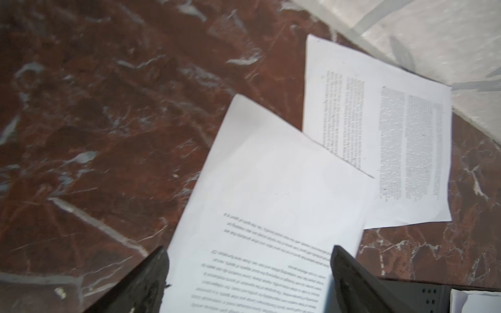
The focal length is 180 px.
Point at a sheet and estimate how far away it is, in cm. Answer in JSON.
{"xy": [378, 112], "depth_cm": 23.3}
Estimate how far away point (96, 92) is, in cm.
12.9
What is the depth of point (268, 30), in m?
0.178
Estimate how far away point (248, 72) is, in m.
0.170
